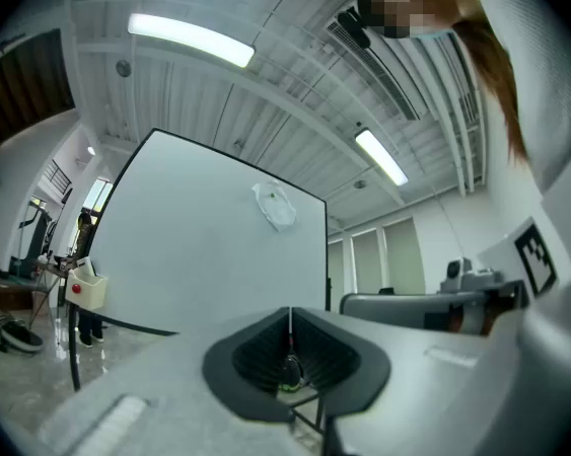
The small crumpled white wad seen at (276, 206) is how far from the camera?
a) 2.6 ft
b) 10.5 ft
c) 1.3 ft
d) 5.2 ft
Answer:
a)
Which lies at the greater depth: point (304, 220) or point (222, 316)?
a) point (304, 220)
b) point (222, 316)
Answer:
a)
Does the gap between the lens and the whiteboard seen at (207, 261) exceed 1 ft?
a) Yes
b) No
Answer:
a)
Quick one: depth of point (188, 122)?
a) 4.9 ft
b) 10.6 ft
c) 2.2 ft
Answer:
a)
